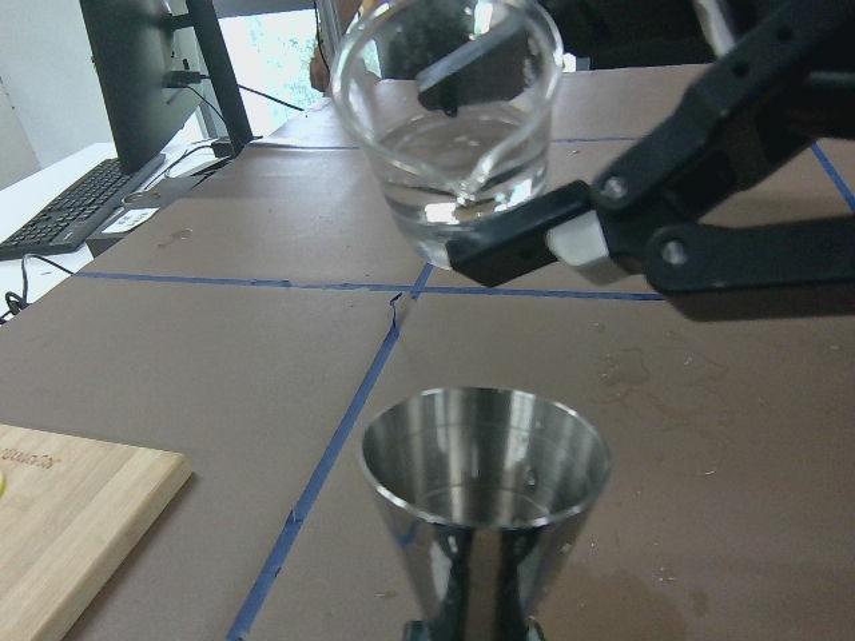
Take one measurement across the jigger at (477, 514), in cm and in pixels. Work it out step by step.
Physical span ~ 4.4 cm
Edge pixels: (381, 514), (588, 514)
Apparent span = 588 - 381 = 207 px
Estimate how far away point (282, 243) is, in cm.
69.1
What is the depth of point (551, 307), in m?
0.521
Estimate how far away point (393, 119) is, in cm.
14.5
